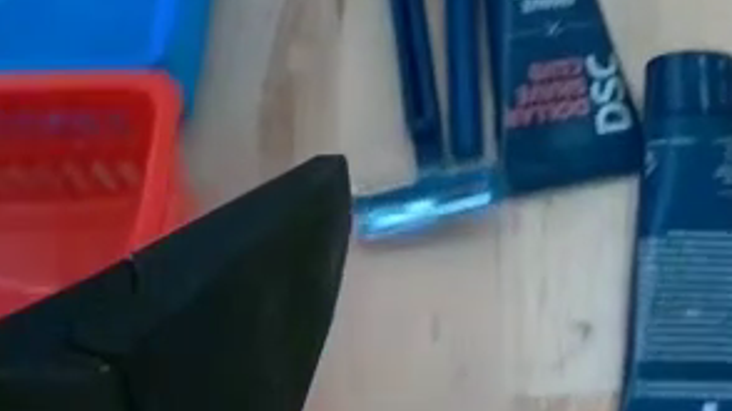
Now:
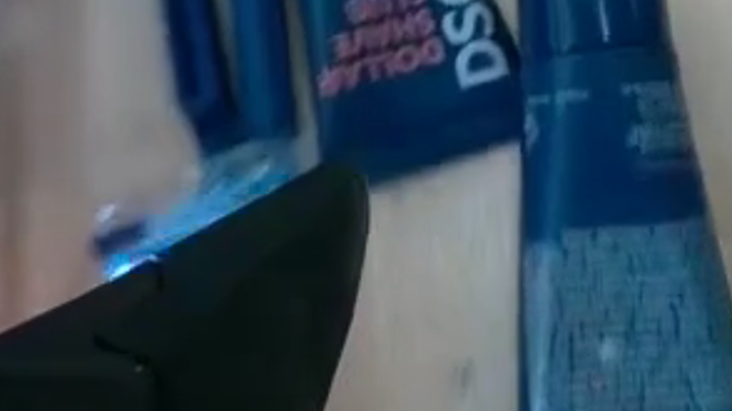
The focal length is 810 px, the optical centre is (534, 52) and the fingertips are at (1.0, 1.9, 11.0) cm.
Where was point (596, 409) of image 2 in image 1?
[679, 352]
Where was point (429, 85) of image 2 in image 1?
[577, 130]
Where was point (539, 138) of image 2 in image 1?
[656, 167]
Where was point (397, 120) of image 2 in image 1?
[552, 150]
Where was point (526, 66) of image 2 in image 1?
[648, 121]
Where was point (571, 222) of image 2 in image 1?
[672, 225]
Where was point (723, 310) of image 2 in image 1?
out of view
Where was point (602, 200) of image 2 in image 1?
[695, 212]
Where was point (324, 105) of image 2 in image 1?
[504, 134]
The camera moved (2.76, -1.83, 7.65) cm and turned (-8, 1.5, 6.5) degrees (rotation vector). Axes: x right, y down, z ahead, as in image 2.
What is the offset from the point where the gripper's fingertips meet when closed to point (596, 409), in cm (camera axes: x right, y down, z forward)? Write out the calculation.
Match in image 1: (679, 352)
Lens distortion: small
Corrected for the turn = (679, 352) rotated by (8, -1.5, -6.5) degrees = (677, 212)
Disparity in y = 212 - 409 = -197 px
Pixels from centre = 212 - 52 = 160 px
Depth = (focal length × move down - pixels from centre × move ahead) / disparity = (810 × (-1.83) - 160 × 7.65) / (-197) = (-1482.3 - 1224) / (-197) = -2706.3 / (-197) = 13.7 cm
Right of the camera = (x - centre x) × depth / focal length = (596 - 534) × 13.7 / 810 = 1.0 cm
Down from the camera = (y - centre y) × depth / focal length = (409 - 52) × 13.7 / 810 = 6.0 cm
From the fingertips = (right, down, depth) - fingertips = (1.0, 6.0, 13.7) - (1.0, 1.9, 11.0) = (0.0, 4.1, 2.7) cm
Between the fingers? no
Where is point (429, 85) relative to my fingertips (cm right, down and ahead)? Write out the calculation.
Match in image 1: (577, 130)
Lens distortion: small
Corrected for the turn = (577, 130) rotated by (8, -1.5, -6.5) degrees = (558, 13)
Disparity in x = 558 - 429 = 129 px
Pixels from centre = 558 - 534 = 24 px
Depth = (focal length × move right - pixels from centre × move ahead) / disparity = (810 × 2.76 - 24 × 7.65) / 129 = (2235.6 - 183.6) / 129 = 2052 / 129 = 15.9 cm
Right of the camera = (x - centre x) × depth / focal length = (429 - 534) × 15.9 / 810 = -2.1 cm
Down from the camera = (y - centre y) × depth / focal length = (85 - 52) × 15.9 / 810 = 0.6 cm
From the fingertips = (right, down, depth) - fingertips = (-2.1, 0.6, 15.9) - (1.0, 1.9, 11.0) = (-3.1, -1.3, 4.9) cm
Between the fingers? no
